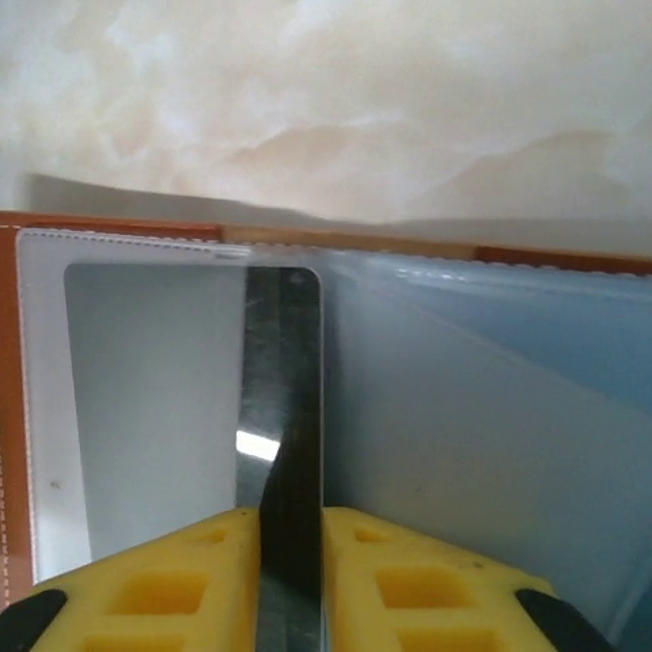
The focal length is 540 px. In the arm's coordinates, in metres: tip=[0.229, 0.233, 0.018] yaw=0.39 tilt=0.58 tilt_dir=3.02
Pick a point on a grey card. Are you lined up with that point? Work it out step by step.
Grey card: at (281, 367)
Spot straight below the gripper: (291, 533)
Offset right in the picture ≈ -0.001 m
Offset up in the picture ≈ 0.030 m
Picture right, in the arm's axes = (cos(yaw), sin(yaw)) = (cos(0.39), sin(0.39)) = (0.925, 0.380)
Picture up, in the arm's axes = (-sin(yaw), cos(yaw)) = (-0.380, 0.925)
Move = offset right · picture right + offset up · picture up = -0.001 · (0.925, 0.380) + 0.030 · (-0.380, 0.925) = (-0.012, 0.027) m
Goal = tip + move = (0.229, 0.233) + (-0.012, 0.027) = (0.217, 0.260) m
Length of the move = √((-0.012)² + 0.027²) = 0.030 m
Lined up (within 0.02 m)? 0.030 ≥ 0.02, so no
